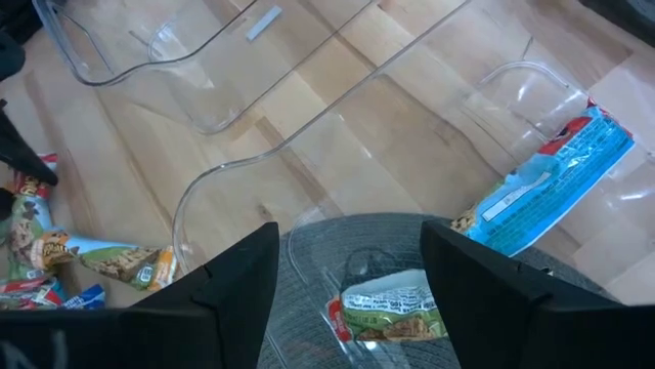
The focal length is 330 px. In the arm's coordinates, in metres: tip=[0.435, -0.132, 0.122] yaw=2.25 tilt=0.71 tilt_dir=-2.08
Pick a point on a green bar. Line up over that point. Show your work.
Green bar: pixel (394, 306)
Where the gripper would land: (398, 261)
Gap right in the image: about 0.000 m
Gap up in the image: about -0.027 m
Image right, in the arm's axes = (cos(yaw), sin(yaw)) = (cos(2.25), sin(2.25)) = (-0.628, 0.778)
Image up, in the arm's axes = (-sin(yaw), cos(yaw)) = (-0.778, -0.628)
Move = gap right * image right + gap up * image up = 0.000 * (-0.628, 0.778) + (-0.027) * (-0.778, -0.628) = (0.021, 0.017) m
Target = tip + move = (0.435, -0.132) + (0.021, 0.017) = (0.456, -0.115) m
Length of the move = sqrt(0.021^2 + 0.017^2) = 0.027 m
Lined up already (within 0.02 m)? 0.027 >= 0.02, so no
